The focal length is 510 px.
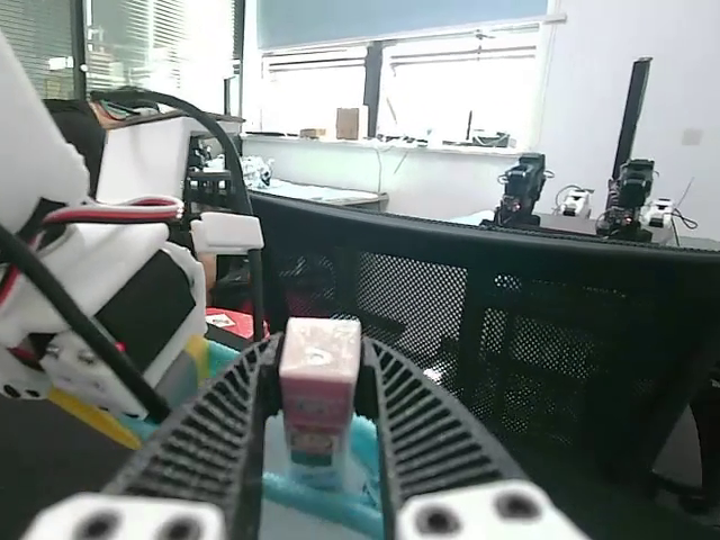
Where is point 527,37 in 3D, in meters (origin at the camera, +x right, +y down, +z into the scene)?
(0.663, -0.983, 2.149)

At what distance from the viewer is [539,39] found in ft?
6.819

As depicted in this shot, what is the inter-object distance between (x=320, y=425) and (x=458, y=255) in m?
0.333

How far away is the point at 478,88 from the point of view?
232.9 cm

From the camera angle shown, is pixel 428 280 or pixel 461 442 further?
pixel 428 280

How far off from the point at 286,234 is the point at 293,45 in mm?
2775

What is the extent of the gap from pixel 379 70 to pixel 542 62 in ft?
2.912

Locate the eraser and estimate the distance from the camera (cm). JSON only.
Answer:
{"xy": [321, 377], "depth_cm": 11.9}

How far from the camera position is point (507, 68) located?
7.281ft

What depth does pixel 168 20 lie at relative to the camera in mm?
2956

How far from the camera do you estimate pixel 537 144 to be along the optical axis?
7.082 ft

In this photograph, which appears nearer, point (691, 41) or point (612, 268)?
point (612, 268)

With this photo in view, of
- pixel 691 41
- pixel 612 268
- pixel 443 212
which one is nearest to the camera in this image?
pixel 612 268

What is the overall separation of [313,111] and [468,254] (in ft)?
9.042

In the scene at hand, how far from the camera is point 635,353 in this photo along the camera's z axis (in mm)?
414

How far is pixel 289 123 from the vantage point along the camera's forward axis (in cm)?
313.9

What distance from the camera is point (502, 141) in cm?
228.9

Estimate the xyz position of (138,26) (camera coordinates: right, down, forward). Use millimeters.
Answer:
(-1303, -1377, 2866)
